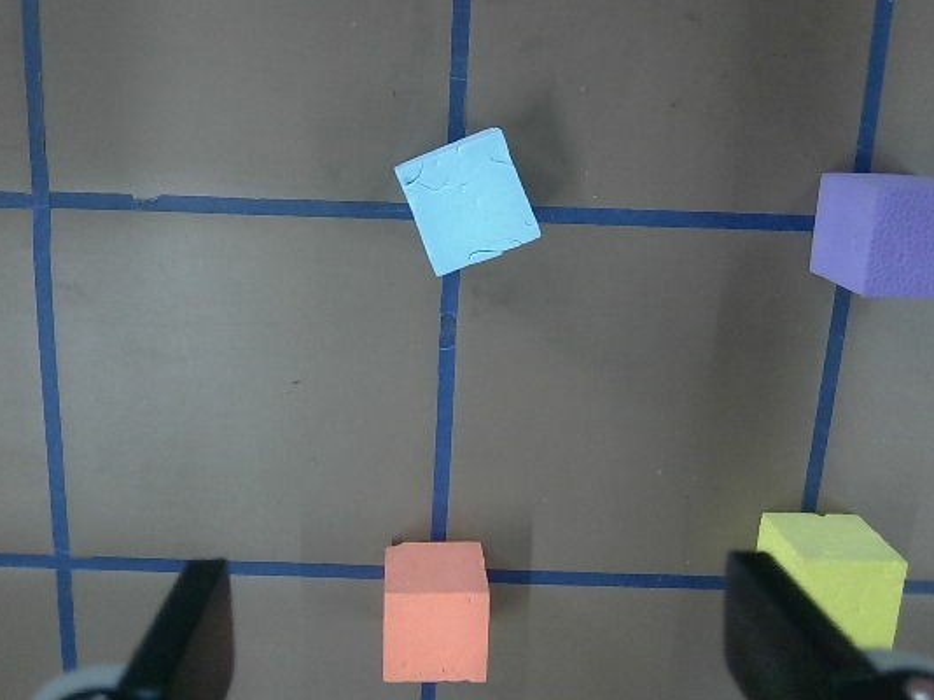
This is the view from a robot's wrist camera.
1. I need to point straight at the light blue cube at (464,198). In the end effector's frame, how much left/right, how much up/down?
Go 1.4 cm right and 7.0 cm up.
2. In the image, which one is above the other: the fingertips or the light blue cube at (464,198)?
In the image, the light blue cube at (464,198) is above the fingertips.
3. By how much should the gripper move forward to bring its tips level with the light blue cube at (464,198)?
Around 26.8 cm to go.
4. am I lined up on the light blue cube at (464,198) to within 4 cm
No
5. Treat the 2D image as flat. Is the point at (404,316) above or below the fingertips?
In the 2D image, the point at (404,316) is above the fingertips.
